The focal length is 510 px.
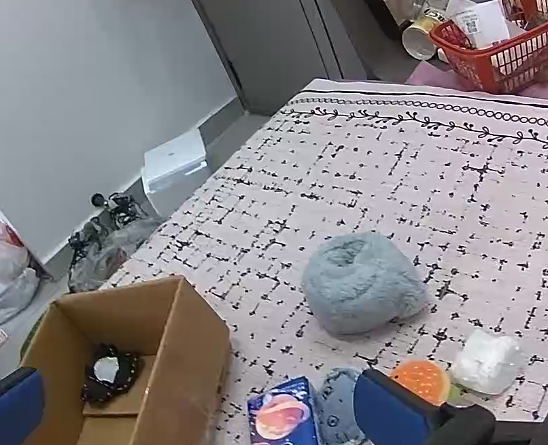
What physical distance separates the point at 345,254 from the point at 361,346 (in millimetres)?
74

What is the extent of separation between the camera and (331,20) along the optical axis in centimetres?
128.0

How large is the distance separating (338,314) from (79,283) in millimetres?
959

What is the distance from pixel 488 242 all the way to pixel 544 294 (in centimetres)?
7.5

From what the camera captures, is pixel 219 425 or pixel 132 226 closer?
pixel 219 425

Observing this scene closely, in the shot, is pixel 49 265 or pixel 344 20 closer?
pixel 344 20

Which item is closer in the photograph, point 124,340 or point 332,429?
point 332,429

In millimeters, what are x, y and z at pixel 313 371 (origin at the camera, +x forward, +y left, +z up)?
(385, -32, -116)

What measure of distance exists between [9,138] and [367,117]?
106.0cm

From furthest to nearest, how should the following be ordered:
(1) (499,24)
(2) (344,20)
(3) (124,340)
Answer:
(2) (344,20), (1) (499,24), (3) (124,340)

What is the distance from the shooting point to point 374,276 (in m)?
0.365

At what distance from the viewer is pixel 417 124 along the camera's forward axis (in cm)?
55.9

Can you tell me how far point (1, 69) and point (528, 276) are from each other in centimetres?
131.9

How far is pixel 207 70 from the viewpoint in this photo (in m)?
1.664

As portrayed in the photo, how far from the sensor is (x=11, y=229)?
1.345 metres

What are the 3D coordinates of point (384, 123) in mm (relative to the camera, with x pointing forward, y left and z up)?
(588, -133, 117)

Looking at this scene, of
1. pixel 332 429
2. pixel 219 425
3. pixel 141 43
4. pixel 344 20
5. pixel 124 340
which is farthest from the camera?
pixel 141 43

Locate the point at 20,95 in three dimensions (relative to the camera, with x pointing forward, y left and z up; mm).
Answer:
(1242, 685, 361)

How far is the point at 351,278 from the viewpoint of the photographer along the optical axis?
1.207 feet

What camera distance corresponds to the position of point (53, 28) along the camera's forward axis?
1260 mm

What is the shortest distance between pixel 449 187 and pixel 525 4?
0.380m

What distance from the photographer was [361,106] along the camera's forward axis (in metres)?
0.634

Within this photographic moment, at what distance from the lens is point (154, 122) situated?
5.145ft
